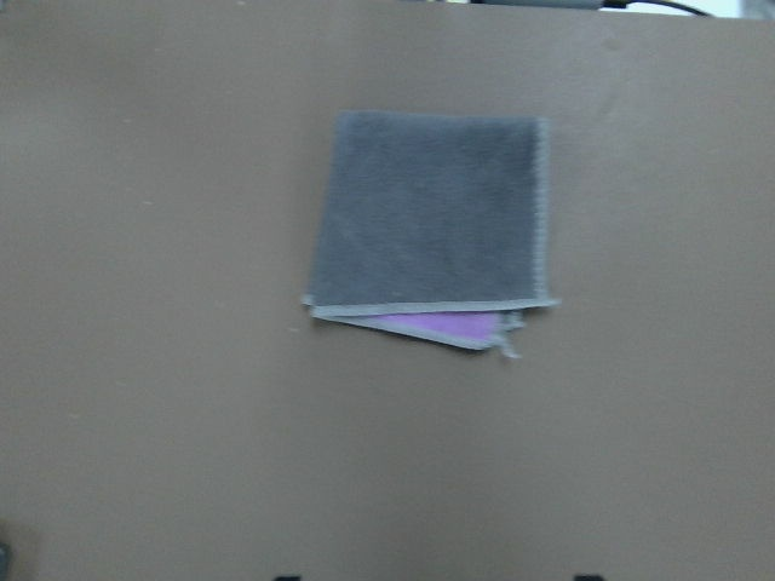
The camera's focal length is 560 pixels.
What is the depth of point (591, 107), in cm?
34.0
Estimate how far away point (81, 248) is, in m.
0.362
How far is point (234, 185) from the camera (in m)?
0.356
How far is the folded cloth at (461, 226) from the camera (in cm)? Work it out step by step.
True size ≈ 13.9 cm
Edges: (325, 200), (546, 243)
Size in pixels = √((546 − 325)² + (243 − 200)²) = 225 px
Depth = focal length × true size ÷ size in pixels = 560 × 13.9 ÷ 225 = 34.6 cm
